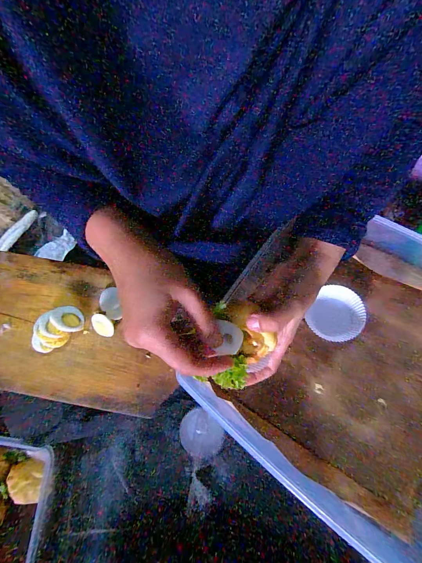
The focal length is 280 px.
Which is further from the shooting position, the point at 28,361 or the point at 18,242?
the point at 18,242

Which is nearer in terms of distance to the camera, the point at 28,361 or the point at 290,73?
the point at 290,73

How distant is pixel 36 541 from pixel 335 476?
390 millimetres

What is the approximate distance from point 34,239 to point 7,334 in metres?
0.23

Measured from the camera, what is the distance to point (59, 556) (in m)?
0.37

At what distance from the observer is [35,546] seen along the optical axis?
0.36 metres

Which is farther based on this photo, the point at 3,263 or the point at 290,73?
the point at 3,263

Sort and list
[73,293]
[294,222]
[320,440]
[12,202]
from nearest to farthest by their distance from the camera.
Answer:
[294,222] → [320,440] → [73,293] → [12,202]

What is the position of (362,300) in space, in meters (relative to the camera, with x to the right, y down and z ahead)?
(0.191, 0.023, 0.356)

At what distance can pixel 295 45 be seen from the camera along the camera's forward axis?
245mm

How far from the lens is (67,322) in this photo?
0.36m

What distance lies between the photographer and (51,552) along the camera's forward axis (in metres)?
0.37

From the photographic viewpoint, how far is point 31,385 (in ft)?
1.19

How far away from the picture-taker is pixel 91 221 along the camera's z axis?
23.5 centimetres

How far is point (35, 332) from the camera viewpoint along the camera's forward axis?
0.35 metres

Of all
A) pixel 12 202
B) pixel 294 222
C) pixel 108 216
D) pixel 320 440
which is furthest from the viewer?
pixel 12 202

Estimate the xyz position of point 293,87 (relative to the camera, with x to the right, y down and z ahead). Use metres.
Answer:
(0.075, -0.178, 0.259)

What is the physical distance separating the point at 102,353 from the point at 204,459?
222mm

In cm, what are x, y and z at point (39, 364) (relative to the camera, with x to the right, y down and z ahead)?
(-22.5, 10.8, 37.0)

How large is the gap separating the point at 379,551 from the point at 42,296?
1.594 feet

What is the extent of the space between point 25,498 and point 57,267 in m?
0.34

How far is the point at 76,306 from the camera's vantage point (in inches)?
14.94

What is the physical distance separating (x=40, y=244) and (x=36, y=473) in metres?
0.38
